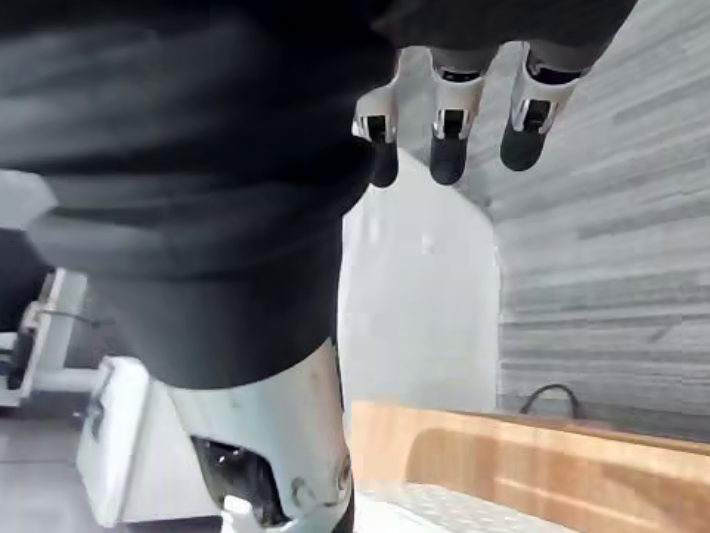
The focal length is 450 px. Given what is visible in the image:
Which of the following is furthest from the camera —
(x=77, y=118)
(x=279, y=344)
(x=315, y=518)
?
(x=315, y=518)

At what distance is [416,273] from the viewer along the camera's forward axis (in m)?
0.765

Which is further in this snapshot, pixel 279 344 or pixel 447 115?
pixel 447 115

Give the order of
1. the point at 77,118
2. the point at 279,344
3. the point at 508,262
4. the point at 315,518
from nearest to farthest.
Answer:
the point at 77,118
the point at 279,344
the point at 315,518
the point at 508,262

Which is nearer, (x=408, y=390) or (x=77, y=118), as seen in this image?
(x=77, y=118)

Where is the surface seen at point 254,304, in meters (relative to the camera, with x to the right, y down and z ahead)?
(-0.014, 0.006, 0.066)

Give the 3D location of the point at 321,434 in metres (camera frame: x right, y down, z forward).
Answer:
(-0.006, 0.032, 0.085)

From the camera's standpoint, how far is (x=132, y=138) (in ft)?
0.164

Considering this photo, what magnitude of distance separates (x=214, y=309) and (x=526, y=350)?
0.799 m

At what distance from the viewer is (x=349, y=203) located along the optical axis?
0.066 m

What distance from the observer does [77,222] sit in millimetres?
59

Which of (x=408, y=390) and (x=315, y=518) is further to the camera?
(x=408, y=390)

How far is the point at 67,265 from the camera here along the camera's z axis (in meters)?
0.063

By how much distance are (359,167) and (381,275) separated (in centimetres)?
64.9

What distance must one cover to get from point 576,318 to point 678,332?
152 mm

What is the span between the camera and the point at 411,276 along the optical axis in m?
0.752

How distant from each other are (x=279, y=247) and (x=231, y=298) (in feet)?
0.036

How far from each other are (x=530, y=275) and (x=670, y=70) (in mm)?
396

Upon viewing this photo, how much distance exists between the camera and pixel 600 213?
0.719m

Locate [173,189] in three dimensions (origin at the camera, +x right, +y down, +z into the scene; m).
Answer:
(-0.022, -0.009, 0.055)

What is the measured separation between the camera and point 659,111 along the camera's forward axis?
2.196 ft

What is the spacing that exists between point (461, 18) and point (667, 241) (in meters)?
0.708

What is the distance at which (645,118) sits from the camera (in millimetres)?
686
